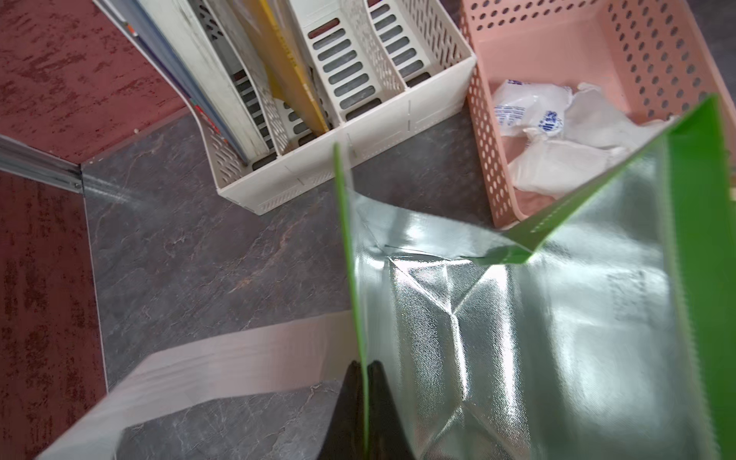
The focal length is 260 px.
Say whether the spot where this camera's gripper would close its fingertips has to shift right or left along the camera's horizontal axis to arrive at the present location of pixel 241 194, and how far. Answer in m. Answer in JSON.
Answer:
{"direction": "left", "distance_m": 0.151}

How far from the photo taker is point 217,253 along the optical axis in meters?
0.379

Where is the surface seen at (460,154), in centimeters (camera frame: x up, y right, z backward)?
(9.5, 13.1, -35.5)

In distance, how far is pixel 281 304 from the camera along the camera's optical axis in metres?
0.349

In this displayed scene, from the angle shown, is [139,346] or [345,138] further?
[139,346]

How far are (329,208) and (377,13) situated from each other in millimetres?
313

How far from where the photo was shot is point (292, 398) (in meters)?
0.323

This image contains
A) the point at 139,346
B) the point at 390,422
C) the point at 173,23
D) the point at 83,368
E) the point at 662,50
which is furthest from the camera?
the point at 83,368

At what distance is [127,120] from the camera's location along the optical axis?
1.481 ft

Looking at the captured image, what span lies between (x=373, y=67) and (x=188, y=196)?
0.344 metres

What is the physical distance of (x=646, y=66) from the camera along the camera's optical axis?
1.003 feet

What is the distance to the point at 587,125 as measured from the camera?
0.304m

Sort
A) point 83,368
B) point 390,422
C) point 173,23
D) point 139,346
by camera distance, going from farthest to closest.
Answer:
point 83,368 > point 139,346 > point 173,23 > point 390,422

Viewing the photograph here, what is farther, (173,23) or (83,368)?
(83,368)

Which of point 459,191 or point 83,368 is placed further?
point 83,368

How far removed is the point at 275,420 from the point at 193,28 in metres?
0.399

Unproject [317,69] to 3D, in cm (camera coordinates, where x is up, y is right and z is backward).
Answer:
(23.1, -7.4, -40.2)

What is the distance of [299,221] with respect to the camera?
370mm

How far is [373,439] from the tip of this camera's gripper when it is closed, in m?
0.032

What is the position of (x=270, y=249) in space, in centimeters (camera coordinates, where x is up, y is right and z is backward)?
(-2.8, -13.5, -36.8)

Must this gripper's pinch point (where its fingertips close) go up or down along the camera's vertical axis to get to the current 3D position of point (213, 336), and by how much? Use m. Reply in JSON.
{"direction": "down", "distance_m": 0.089}

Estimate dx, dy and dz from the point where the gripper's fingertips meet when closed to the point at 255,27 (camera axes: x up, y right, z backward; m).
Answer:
(0.210, -0.093, -0.123)

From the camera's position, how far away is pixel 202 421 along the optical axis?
334 millimetres

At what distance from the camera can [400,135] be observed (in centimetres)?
35.4

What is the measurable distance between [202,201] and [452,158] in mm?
380

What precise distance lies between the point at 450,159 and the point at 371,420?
338 mm

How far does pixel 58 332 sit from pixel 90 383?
86 mm
